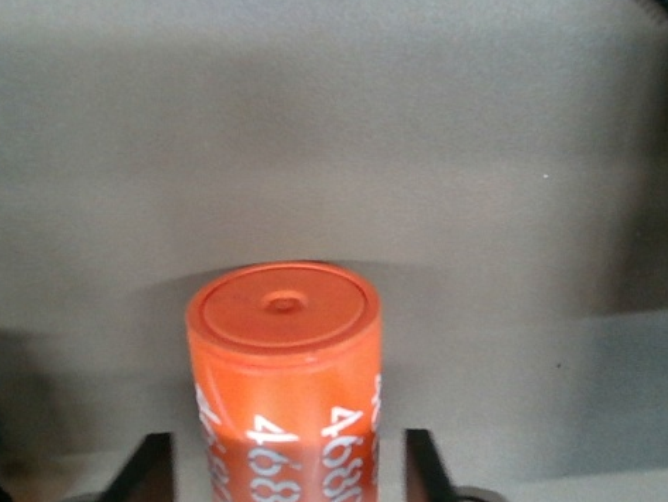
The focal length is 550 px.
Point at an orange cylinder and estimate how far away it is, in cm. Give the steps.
Pixel: (284, 334)
Opposite edges: (201, 421), (377, 421)
Apparent span = 377 - 201 = 176 px
Physical span ≈ 4.1 cm
Distance from the camera = focal length · physical span / apparent span = 550 · 4.1 / 176 = 12.8 cm
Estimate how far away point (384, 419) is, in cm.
17.9
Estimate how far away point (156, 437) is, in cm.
15.0
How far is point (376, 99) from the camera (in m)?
0.135
